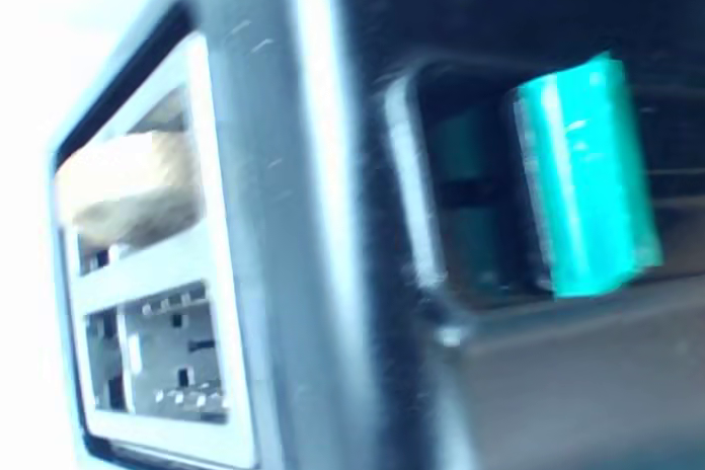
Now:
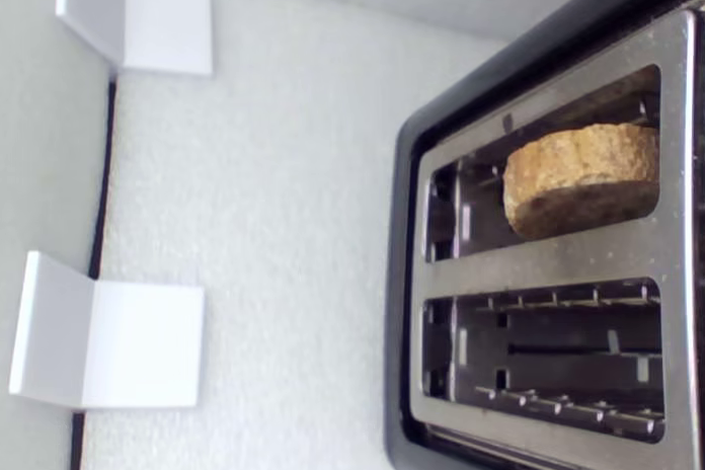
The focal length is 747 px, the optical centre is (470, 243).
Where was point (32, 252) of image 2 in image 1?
out of view
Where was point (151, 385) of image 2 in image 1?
out of view
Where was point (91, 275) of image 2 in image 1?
out of view
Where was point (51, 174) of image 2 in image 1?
out of view
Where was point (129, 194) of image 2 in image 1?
out of view
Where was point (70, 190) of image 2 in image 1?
out of view
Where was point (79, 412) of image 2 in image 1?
out of view
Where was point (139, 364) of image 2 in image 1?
out of view
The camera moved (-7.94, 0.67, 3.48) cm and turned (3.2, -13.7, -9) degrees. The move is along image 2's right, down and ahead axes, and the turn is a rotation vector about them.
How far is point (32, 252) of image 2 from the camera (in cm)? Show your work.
Same point in image 1: out of view, so can't triangulate
Depth by eye ≈ 34.4 cm
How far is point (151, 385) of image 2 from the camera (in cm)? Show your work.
Same point in image 1: out of view, so can't triangulate
Depth by eye ≈ 37.8 cm
